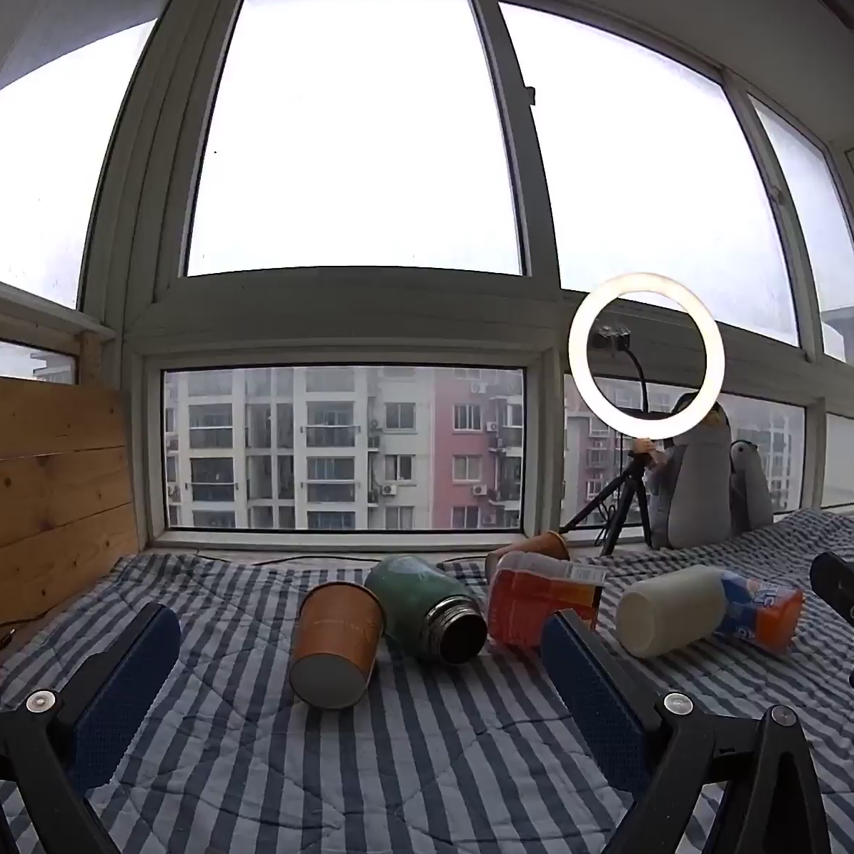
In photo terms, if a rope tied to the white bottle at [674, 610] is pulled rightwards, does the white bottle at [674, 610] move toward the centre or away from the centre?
Away from the centre
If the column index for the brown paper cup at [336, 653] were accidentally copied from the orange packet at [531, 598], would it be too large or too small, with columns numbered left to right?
Too large
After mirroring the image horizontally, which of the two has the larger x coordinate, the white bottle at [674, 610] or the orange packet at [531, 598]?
The orange packet
